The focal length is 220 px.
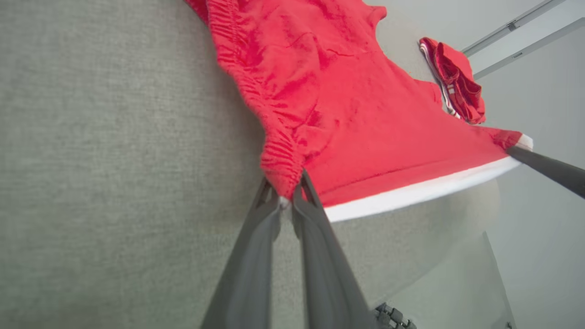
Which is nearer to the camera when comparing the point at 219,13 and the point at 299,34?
the point at 219,13

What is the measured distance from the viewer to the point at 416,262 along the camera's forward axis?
0.730 feet

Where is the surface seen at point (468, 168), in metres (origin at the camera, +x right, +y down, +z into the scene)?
(0.163, 0.010, 0.202)

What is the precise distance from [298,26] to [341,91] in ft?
0.22

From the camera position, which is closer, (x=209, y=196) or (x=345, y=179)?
(x=209, y=196)

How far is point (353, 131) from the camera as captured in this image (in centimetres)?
19.8

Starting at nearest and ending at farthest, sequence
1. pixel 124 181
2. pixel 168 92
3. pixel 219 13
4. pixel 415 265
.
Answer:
1. pixel 124 181
2. pixel 168 92
3. pixel 219 13
4. pixel 415 265

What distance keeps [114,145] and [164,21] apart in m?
0.09

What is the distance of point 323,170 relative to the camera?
6.58 inches

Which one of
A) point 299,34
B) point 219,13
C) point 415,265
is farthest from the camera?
point 415,265

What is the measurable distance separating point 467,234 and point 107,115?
0.40 metres

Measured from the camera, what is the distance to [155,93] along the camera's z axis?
13.1cm

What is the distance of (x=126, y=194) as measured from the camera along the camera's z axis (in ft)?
0.37

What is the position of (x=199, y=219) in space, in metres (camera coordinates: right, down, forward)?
(-0.054, 0.036, 0.129)

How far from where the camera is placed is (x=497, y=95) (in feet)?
3.09

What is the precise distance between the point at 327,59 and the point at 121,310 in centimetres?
23.6

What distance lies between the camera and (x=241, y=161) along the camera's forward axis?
5.85 inches

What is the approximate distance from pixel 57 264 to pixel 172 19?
0.15 meters

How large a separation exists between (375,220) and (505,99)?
45.49 inches

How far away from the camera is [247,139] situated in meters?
0.15

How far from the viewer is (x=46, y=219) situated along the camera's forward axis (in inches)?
3.81

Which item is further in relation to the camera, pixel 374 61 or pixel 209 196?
pixel 374 61

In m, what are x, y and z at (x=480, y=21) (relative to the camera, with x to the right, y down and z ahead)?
(0.716, -0.523, 0.815)
